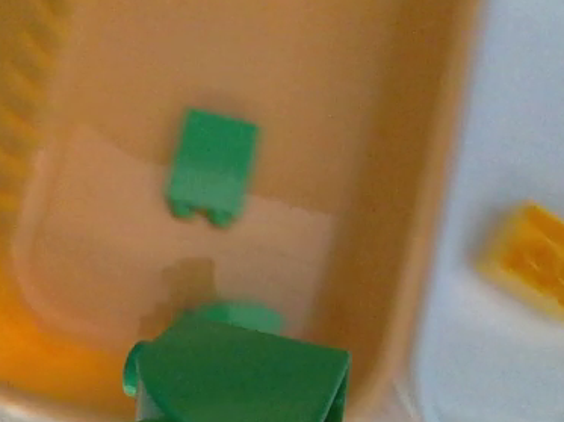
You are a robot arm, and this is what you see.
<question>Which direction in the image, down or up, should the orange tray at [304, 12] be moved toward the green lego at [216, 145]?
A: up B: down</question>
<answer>B</answer>
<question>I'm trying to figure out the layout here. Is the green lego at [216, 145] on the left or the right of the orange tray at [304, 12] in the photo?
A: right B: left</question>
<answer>B</answer>
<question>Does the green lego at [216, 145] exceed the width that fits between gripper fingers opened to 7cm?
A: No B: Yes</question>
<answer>A</answer>
